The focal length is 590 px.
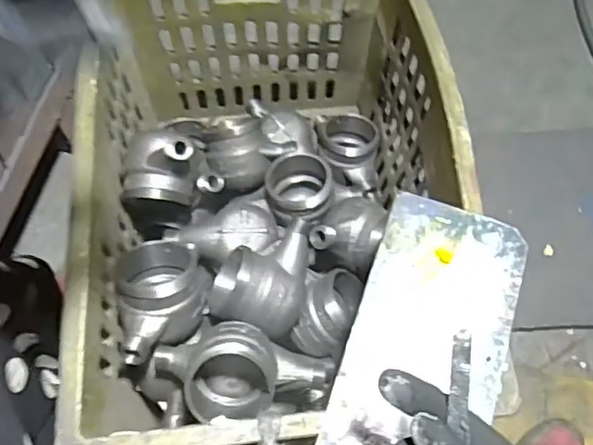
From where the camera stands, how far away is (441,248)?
509 millimetres

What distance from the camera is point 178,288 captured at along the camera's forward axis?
1.905ft

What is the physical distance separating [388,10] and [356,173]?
0.23m

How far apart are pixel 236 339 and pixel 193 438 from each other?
0.410 feet

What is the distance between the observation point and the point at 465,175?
54.4 cm

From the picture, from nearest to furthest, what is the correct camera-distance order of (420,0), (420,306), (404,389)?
1. (404,389)
2. (420,306)
3. (420,0)

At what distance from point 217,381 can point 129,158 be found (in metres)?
0.28

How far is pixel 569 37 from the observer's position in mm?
992

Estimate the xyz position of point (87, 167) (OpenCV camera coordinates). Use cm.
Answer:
(-19.7, -5.2, 55.4)

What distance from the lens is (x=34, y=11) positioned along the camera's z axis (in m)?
0.27

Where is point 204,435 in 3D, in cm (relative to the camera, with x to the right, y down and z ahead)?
(-7.2, 16.5, 46.0)

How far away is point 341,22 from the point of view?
75.6 cm

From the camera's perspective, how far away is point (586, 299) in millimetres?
813

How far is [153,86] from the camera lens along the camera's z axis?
2.846 ft

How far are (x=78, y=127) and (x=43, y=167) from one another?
11.93 inches

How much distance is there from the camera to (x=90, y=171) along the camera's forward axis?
0.55m

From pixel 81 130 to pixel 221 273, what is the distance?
0.697ft

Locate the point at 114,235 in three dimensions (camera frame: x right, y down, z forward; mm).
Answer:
(-194, 13, 627)

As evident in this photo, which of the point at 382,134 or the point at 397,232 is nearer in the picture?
the point at 397,232

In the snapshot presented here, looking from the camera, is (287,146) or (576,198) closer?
(287,146)

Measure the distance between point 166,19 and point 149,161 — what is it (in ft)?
0.68

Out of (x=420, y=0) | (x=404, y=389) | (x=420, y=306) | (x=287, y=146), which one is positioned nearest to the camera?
(x=404, y=389)

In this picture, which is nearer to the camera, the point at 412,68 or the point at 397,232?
the point at 397,232
